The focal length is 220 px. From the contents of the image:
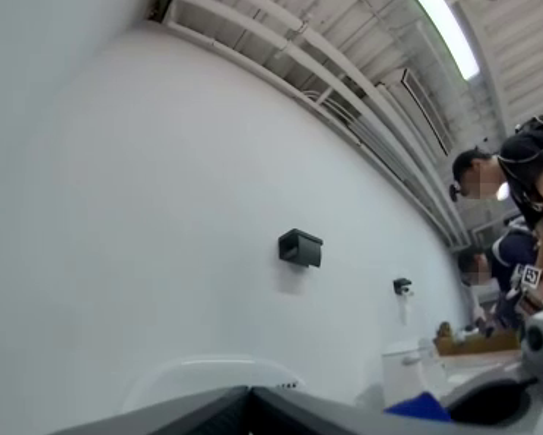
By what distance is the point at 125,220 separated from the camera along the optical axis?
0.590 metres

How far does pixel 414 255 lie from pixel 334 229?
4.533ft

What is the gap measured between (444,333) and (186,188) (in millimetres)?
2670

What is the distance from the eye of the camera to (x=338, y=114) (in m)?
1.975

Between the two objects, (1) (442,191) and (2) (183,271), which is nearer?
(2) (183,271)

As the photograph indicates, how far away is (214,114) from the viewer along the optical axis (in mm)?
1093

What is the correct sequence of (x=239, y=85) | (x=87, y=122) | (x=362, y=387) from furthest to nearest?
(x=239, y=85)
(x=362, y=387)
(x=87, y=122)

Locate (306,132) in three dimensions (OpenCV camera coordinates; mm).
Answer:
(254, -613, 1623)

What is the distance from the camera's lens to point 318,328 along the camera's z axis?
850 mm

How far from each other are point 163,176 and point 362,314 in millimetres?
1155

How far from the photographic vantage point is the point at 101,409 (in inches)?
11.95

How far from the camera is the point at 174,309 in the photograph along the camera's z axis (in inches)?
21.63

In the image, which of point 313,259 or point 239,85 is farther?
point 239,85

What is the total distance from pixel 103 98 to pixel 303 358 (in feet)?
4.367

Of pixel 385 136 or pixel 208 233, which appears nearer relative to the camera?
pixel 208 233

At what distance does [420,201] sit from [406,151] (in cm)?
96.2

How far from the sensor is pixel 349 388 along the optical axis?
0.803 m

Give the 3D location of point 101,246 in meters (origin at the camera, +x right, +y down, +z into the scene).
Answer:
(-0.471, 0.059, 0.511)

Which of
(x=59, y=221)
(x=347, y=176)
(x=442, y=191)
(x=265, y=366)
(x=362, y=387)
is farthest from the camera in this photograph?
(x=442, y=191)

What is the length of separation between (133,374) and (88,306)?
0.706 feet

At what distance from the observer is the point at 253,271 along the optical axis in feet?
2.575

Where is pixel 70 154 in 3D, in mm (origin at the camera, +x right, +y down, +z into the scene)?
(-640, -251, 575)

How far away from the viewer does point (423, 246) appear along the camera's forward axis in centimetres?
239.9
